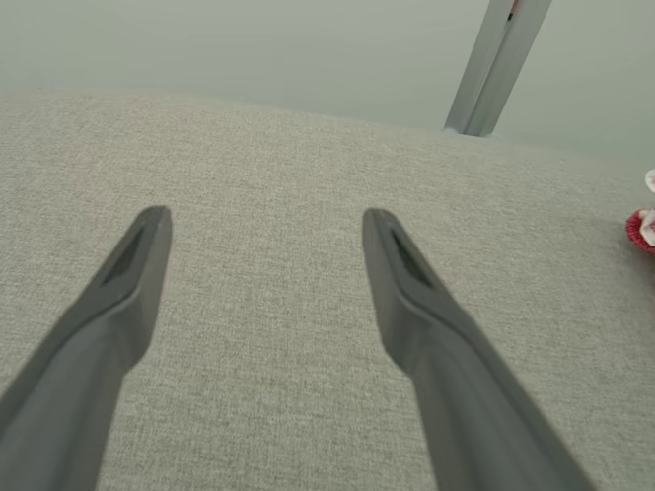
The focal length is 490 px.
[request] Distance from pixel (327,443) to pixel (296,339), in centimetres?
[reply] Just about 4.7 cm.
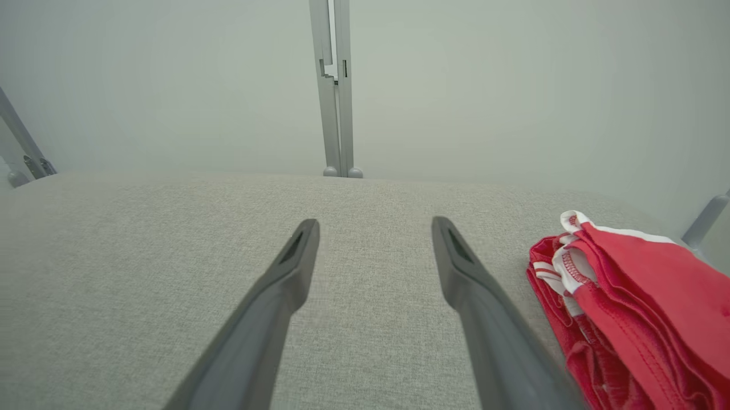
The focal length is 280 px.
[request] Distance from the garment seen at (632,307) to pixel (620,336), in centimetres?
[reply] Just about 1.9 cm.
